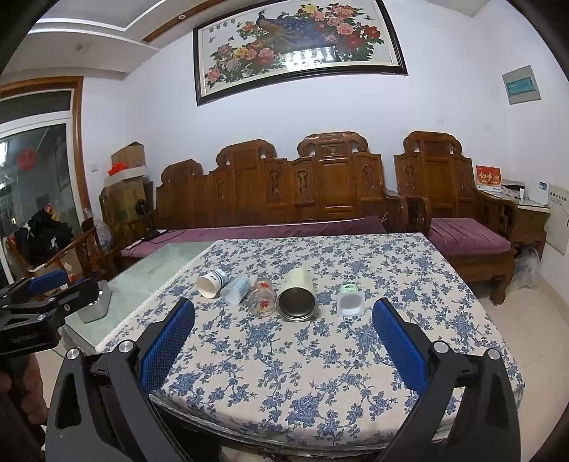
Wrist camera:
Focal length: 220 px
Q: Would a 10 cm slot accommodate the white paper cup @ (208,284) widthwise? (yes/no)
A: Yes.
